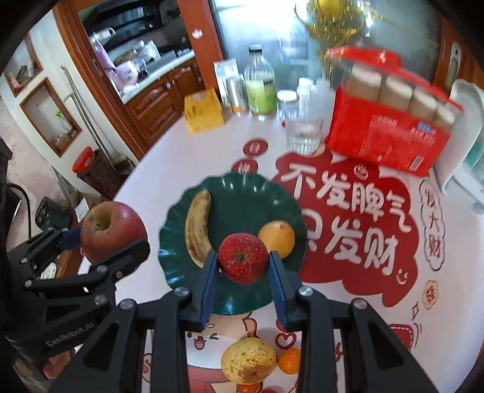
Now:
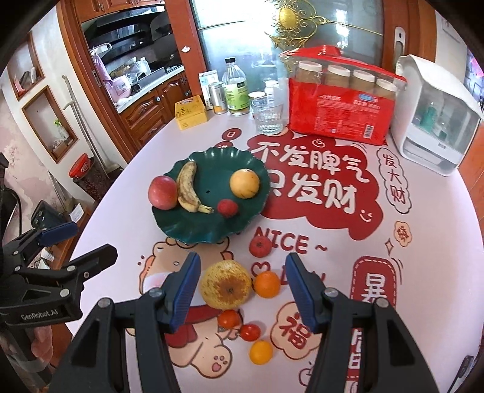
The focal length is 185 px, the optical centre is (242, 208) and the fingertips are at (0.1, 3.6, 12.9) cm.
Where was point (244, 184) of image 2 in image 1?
[276, 243]
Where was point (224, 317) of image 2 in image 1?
[245, 387]
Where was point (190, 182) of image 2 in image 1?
[203, 226]
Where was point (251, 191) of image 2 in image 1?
[284, 251]
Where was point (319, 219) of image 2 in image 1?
[355, 284]
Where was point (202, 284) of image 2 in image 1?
[225, 367]
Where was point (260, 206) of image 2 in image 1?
[293, 269]
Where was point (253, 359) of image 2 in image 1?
out of view
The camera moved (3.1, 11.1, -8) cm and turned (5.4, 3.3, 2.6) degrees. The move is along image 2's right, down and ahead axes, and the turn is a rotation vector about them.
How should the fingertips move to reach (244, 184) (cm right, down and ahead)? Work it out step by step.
Same point in image 1: (276, 243)
Lens distortion: small
Without the rotation = (276, 243) rotated by (-5.4, -3.3, -2.6) degrees = (268, 260)
Disparity in y = 260 - 184 = 76 px
Pixels from centre = 260 - 208 = 52 px
Depth = (focal length × move down - pixels from centre × move ahead) / disparity = (185 × 11.1 - 52 × (-8)) / 76 = (2053.5 - (-416)) / 76 = 2469.5 / 76 = 32.5 cm
Right of the camera = (x - centre x) × depth / focal length = (244 - 242) × 32.5 / 185 = 0.4 cm
Down from the camera = (y - centre y) × depth / focal length = (184 - 208) × 32.5 / 185 = -4.2 cm
Offset = (right, down, depth) - fingertips = (0.4, -4.2, 32.5) - (0.1, 3.6, 12.9) = (0.3, -7.8, 19.6) cm
Would closing now pinch that exact spot? no
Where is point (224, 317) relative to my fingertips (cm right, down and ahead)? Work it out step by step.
Same point in image 1: (245, 387)
Lens distortion: too large to triangulate
Depth ≈ 22.1 cm
Right of the camera ≈ -2.5 cm
Down from the camera ≈ 15.0 cm
Offset = (right, down, depth) - fingertips = (-2.5, 15.0, 22.1) - (0.1, 3.6, 12.9) = (-2.6, 11.4, 9.2) cm
Would closing now pinch that exact spot? no
